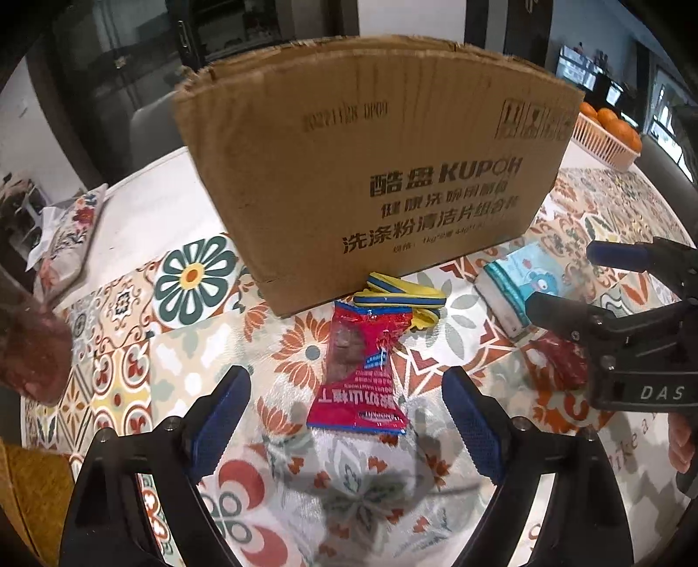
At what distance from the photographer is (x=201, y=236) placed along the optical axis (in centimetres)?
23.7

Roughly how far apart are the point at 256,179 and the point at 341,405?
11.9 centimetres

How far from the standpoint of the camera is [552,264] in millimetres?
161

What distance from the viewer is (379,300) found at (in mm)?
158

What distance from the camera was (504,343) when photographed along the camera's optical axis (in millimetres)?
164

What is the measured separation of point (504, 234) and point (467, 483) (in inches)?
7.43

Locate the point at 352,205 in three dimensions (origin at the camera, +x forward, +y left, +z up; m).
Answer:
(0.117, -0.003, 0.042)

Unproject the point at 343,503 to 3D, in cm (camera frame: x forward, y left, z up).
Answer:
(12.3, 0.1, -12.1)

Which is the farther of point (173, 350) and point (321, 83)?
point (173, 350)

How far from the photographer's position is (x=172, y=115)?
33.6 cm

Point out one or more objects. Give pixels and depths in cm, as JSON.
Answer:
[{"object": "patterned tablecloth", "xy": [131, 375], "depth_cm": 16.7}]

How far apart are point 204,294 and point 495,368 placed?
0.23 meters

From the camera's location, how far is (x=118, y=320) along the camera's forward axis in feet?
0.64

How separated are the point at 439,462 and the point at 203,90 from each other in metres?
0.20

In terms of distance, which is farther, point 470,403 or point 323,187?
point 323,187

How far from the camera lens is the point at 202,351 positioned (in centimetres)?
17.6

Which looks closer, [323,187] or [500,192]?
[323,187]

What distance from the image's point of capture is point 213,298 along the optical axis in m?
0.20
